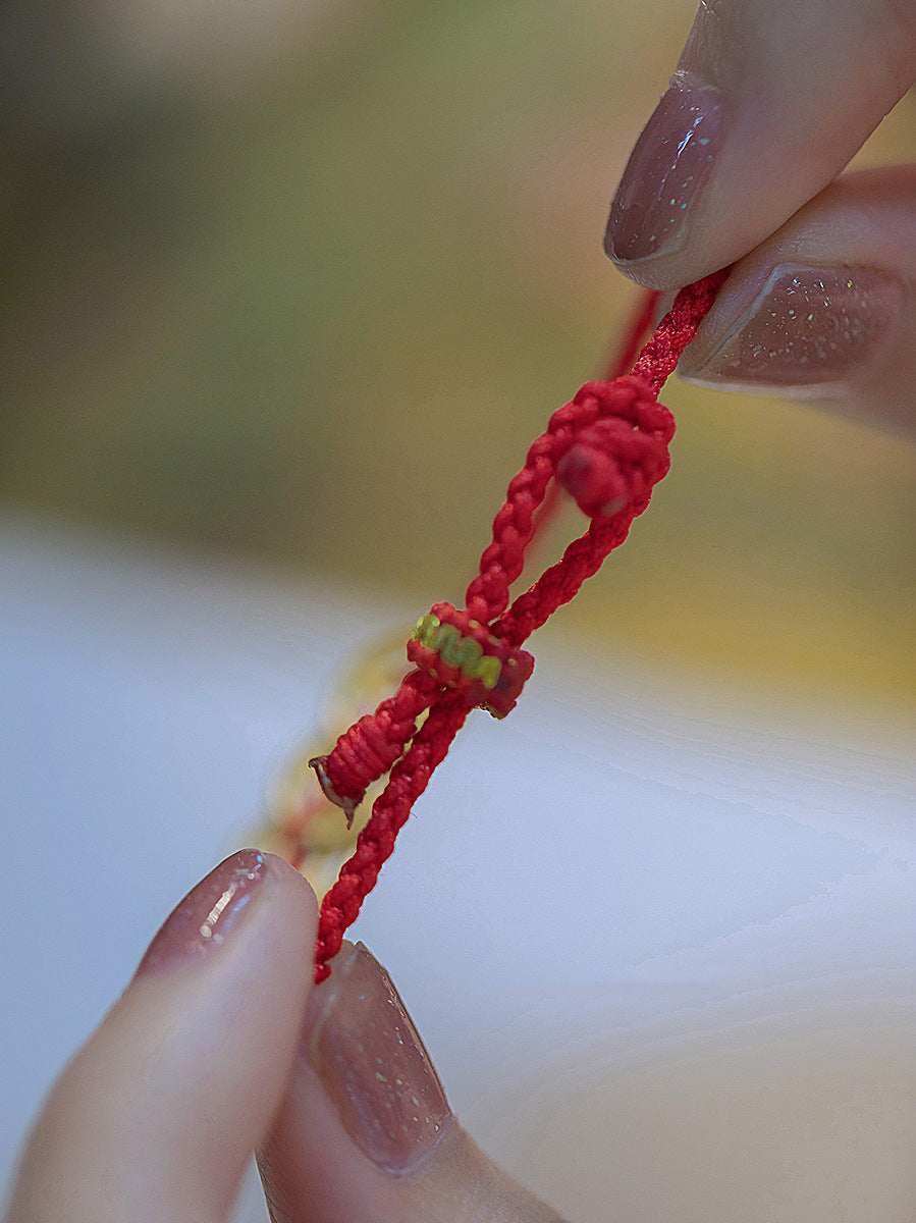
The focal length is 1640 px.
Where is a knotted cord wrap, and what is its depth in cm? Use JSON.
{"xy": [487, 622], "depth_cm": 9.8}
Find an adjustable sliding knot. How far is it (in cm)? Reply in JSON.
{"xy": [616, 447], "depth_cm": 9.4}
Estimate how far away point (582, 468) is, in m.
0.092
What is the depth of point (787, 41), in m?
0.099
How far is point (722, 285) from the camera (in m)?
0.106
